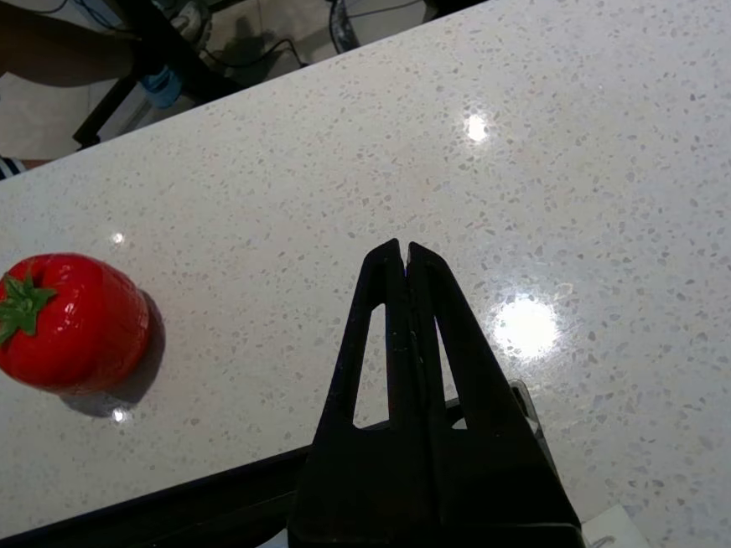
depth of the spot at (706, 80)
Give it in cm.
25.2 centimetres
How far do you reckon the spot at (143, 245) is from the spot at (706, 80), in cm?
31.1 centimetres
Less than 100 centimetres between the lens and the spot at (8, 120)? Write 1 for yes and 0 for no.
0
